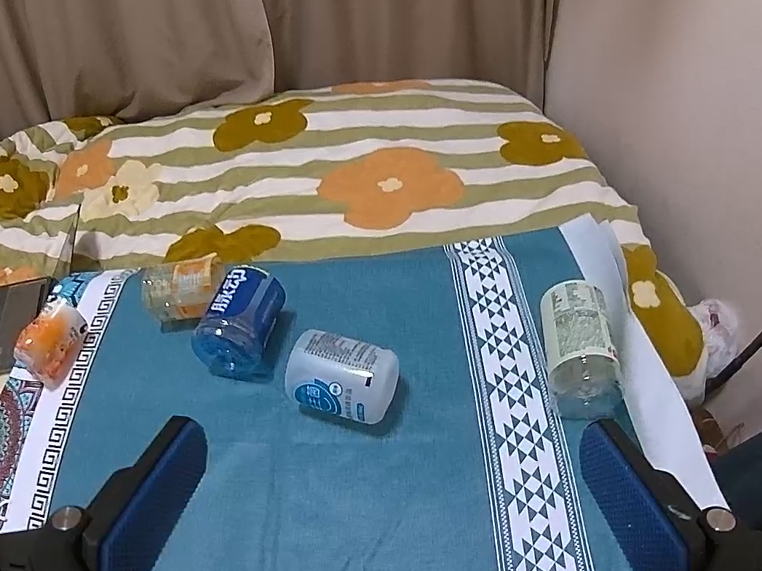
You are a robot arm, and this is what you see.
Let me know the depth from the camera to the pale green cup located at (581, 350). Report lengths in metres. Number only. 0.329
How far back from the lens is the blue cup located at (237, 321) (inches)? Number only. 14.3
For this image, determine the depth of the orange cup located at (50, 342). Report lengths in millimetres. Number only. 370
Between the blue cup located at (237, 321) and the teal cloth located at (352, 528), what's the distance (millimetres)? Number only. 192
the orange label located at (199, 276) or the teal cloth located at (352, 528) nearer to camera teal cloth
